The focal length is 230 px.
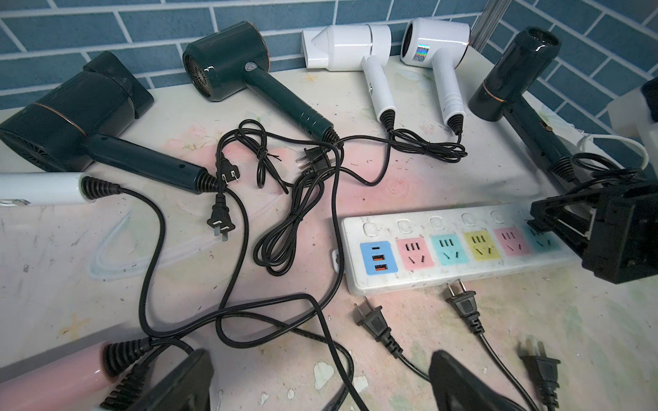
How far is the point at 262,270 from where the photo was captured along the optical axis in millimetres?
249

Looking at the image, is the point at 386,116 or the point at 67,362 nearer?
the point at 67,362

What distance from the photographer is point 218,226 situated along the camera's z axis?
234 mm

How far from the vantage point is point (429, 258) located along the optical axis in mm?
242

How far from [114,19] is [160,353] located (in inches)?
15.66

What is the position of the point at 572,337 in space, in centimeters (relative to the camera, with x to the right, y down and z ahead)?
(27.7, 12.3, 25.3)

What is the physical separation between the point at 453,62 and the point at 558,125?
23.0 centimetres

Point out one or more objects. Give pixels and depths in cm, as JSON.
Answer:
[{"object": "power strip", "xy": [410, 276], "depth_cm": 23.1}]

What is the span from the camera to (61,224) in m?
0.248

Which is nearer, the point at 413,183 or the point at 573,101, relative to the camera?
the point at 413,183

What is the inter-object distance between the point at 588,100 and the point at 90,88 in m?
0.818

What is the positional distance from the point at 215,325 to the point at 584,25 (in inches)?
29.90

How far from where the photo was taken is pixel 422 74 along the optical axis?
0.471 meters

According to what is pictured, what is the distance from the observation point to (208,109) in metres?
0.352

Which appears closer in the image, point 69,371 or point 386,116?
point 69,371

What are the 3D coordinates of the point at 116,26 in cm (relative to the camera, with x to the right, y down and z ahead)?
(-27.8, -24.4, 31.3)

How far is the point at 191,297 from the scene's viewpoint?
9.00 inches

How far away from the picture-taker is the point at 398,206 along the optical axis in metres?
0.309
